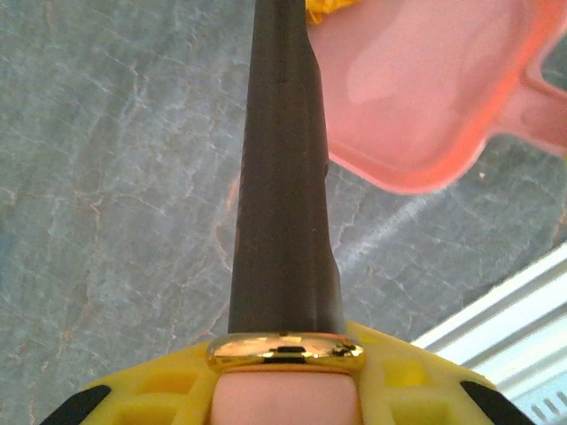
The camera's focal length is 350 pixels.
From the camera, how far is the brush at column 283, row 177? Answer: approx. 8.1cm
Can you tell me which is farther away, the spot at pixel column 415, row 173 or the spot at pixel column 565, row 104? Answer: the spot at pixel column 415, row 173
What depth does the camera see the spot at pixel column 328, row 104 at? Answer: approx. 22.5cm
